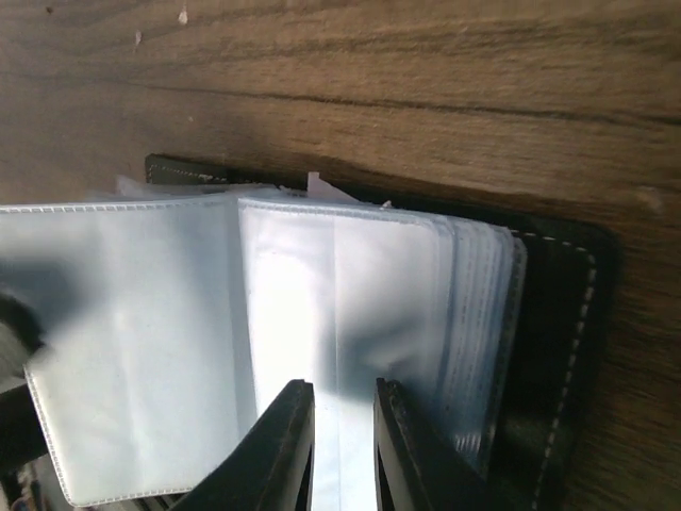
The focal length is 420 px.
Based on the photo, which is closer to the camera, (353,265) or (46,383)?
(353,265)

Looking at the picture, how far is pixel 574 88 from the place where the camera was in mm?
64

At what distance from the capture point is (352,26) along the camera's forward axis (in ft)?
0.290

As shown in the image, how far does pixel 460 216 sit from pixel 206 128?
0.296 ft

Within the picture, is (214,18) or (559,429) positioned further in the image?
(214,18)

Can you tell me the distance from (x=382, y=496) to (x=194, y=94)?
0.125 m

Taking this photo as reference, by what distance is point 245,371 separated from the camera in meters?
0.129

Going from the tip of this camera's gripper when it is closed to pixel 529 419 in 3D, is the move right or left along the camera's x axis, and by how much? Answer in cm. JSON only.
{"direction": "right", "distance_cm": 3.5}

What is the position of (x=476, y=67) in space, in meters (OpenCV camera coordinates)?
(0.024, -0.033, 0.073)

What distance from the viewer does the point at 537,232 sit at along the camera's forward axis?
71 millimetres

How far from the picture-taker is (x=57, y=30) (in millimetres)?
199

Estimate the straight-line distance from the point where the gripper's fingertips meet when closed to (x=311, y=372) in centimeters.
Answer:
1.4

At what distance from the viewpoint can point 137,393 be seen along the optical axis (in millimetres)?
125

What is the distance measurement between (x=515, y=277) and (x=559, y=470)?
39mm

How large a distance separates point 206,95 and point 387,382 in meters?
0.101

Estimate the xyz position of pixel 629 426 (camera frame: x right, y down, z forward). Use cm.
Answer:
(4.9, 2.9, 7.0)

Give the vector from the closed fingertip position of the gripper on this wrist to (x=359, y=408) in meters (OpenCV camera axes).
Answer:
(0.003, 0.001, 0.001)

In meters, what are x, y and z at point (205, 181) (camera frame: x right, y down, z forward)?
(-0.044, -0.025, 0.139)

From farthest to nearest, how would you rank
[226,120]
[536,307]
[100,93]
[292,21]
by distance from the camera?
[100,93] → [226,120] → [292,21] → [536,307]

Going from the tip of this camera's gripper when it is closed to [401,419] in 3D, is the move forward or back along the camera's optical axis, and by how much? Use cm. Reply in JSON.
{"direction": "back", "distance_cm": 2.2}

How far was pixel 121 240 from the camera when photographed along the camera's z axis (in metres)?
0.110

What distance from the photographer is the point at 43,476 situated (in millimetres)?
613

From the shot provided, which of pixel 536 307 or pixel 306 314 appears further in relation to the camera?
pixel 306 314

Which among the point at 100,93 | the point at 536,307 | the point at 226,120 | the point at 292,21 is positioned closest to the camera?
the point at 536,307

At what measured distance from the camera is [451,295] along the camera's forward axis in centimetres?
7.4

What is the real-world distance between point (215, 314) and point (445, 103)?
8.5 centimetres
